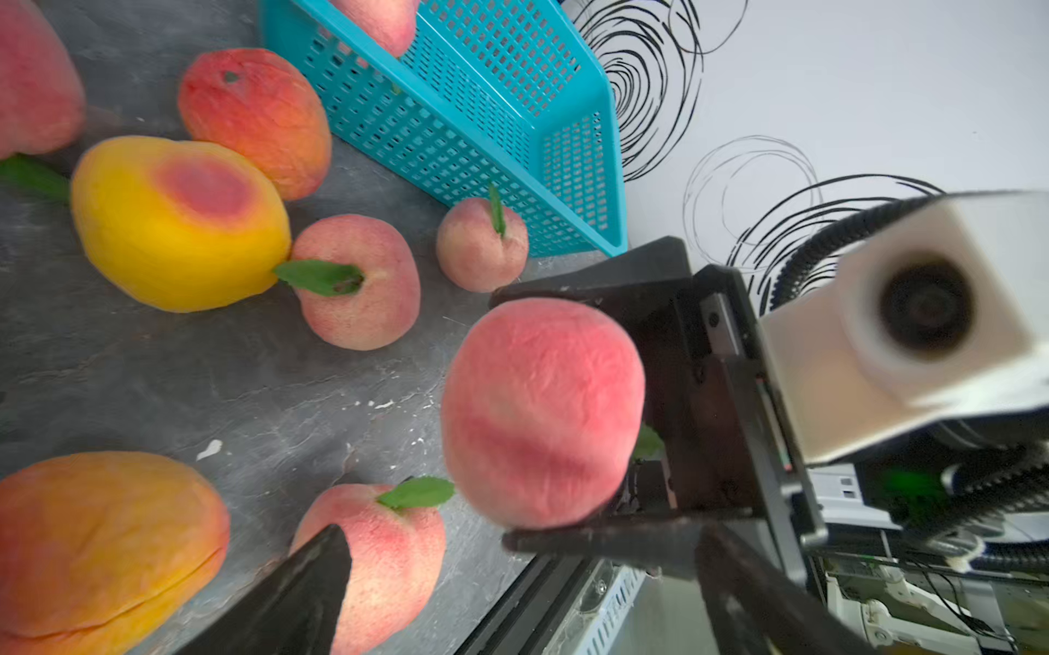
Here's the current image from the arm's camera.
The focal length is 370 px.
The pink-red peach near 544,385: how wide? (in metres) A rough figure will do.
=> 0.06 metres
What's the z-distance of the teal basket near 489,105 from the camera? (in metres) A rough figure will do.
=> 0.45 metres
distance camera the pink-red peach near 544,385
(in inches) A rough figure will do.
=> 4 inches
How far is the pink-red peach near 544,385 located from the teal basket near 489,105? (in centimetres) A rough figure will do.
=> 44 centimetres
